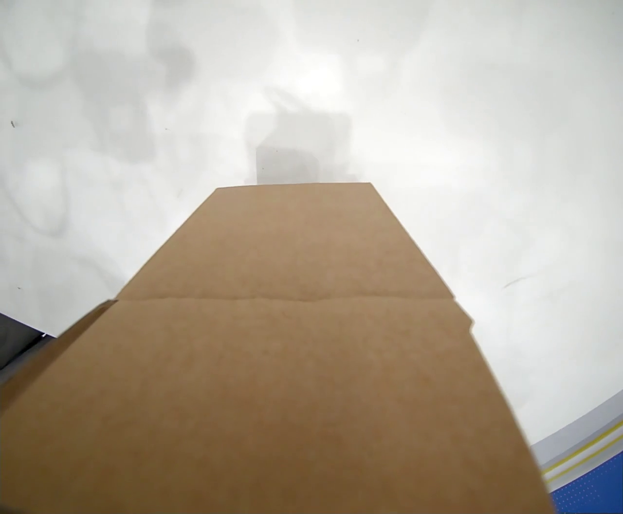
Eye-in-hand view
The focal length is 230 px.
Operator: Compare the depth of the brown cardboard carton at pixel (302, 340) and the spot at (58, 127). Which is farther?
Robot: The spot at (58, 127).
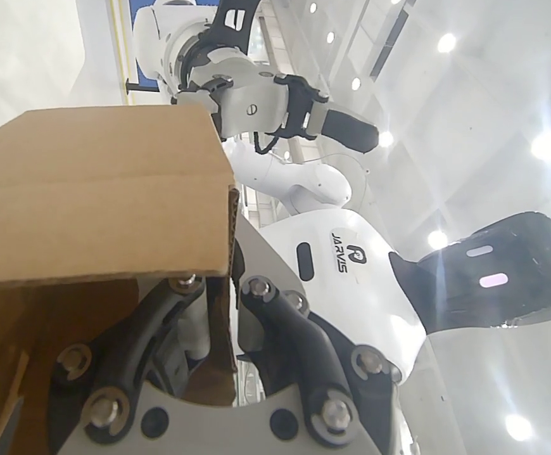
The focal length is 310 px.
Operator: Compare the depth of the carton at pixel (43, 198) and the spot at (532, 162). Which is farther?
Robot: The spot at (532, 162).
